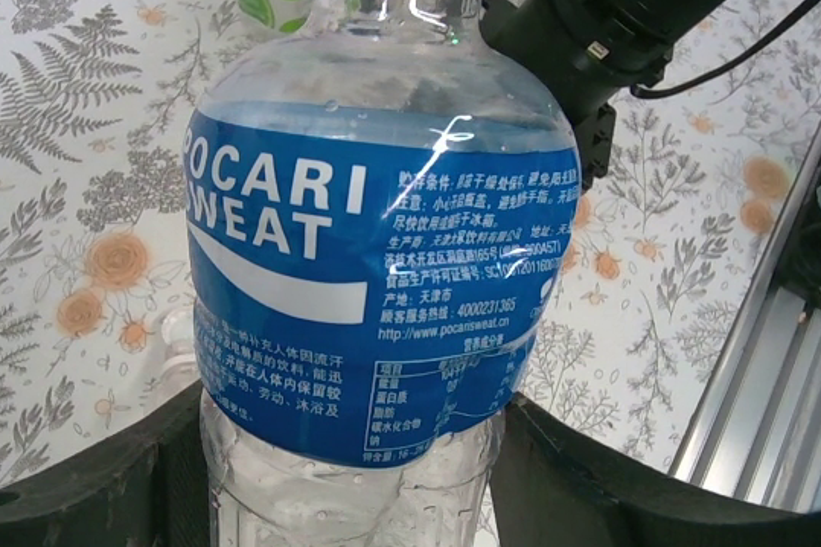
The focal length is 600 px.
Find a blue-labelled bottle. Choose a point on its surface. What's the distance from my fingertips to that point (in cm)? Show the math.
Where the fingertips would meet: pixel (355, 389), depth ≈ 14.9 cm
Blue-labelled bottle: pixel (381, 171), depth ≈ 7.1 cm
Ahead = object depth - fingertip depth = 7.1 - 14.9 = -7.8 cm
Right of the fingertips ≈ 0.2 cm
Down from the fingertips ≈ -3.6 cm
Straight-line distance = √(ahead² + right² + down²) = √((-7.8)² + 0.2² + (-3.6)²) = 8.6 cm
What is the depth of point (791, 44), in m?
0.540
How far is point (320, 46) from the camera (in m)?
0.085
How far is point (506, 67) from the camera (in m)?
0.090
